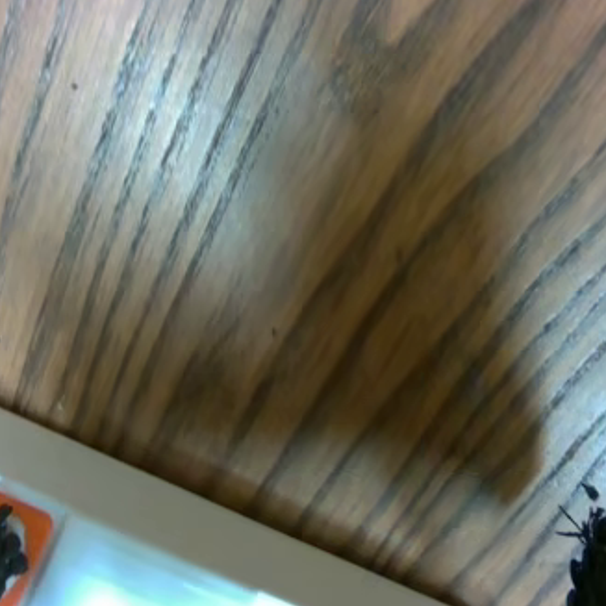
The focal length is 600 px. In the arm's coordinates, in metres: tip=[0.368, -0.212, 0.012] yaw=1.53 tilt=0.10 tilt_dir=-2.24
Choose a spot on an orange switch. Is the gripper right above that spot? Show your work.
Orange switch: at (36, 534)
Spot straight below the gripper: (306, 466)
Gap right in the image ≈ -0.045 m
Gap up in the image ≈ -0.004 m
Image right, in the arm's axes = (cos(yaw), sin(yaw)) = (cos(1.53), sin(1.53)) = (0.041, 0.999)
Image up, in the arm's axes = (-sin(yaw), cos(yaw)) = (-0.999, 0.041)
Move = gap right * image right + gap up * image up = -0.045 * (0.041, 0.999) + (-0.004) * (-0.999, 0.041) = (0.002, -0.045) m
Goal = tip + move = (0.368, -0.212) + (0.002, -0.045) = (0.370, -0.257) m
Length of the move = sqrt(0.002^2 + (-0.045)^2) = 0.045 m
Lined up (within 0.02 m)? 0.045 >= 0.02, so no
